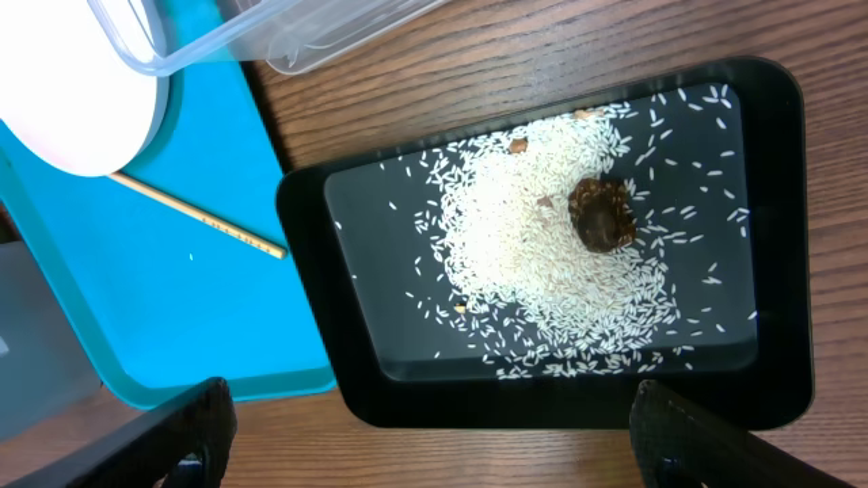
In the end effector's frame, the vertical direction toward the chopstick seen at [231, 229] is down.
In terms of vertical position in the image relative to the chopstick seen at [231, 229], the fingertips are further down.
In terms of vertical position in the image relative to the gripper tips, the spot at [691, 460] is further down.
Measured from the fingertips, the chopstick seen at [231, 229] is 0.291 meters away.
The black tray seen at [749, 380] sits 0.244 meters from the gripper's fingertips.
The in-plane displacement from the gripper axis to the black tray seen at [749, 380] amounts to 0.182 meters to the right and 0.104 meters down.
